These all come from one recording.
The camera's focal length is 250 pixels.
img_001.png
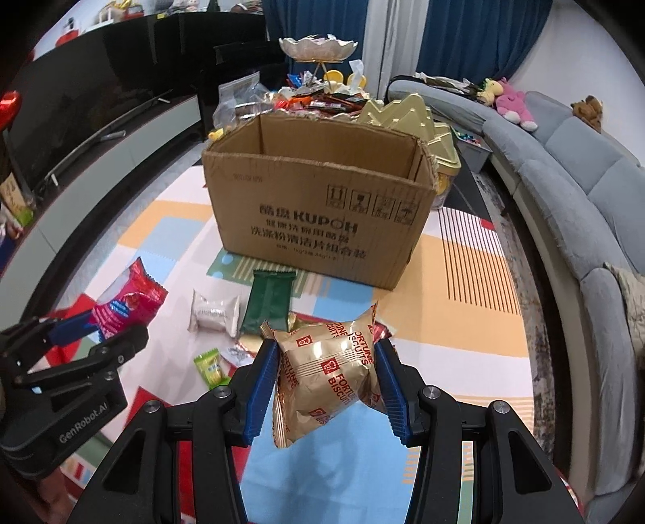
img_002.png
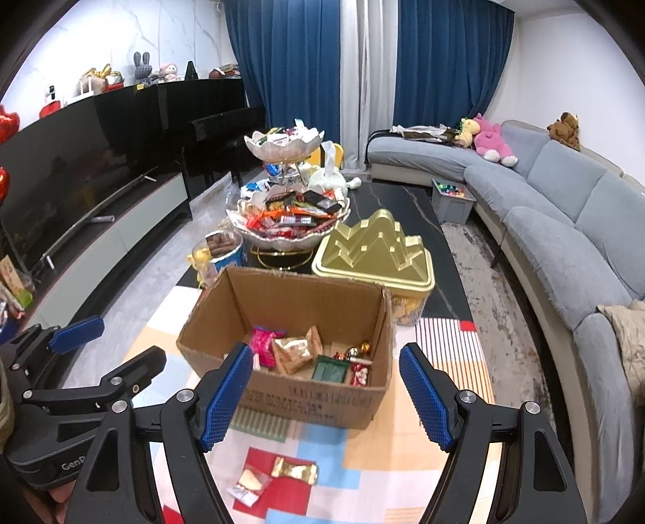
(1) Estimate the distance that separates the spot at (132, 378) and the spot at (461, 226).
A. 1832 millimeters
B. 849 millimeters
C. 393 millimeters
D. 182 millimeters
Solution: A
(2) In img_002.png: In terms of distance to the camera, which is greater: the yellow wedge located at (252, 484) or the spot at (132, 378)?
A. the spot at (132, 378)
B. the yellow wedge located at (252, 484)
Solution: B
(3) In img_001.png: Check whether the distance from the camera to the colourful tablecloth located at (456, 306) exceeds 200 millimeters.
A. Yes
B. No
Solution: A
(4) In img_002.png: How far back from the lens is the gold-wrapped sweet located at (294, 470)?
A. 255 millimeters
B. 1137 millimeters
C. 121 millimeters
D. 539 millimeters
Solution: A
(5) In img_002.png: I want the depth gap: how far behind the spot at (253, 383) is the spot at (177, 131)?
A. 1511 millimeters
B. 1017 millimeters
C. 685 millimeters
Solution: B
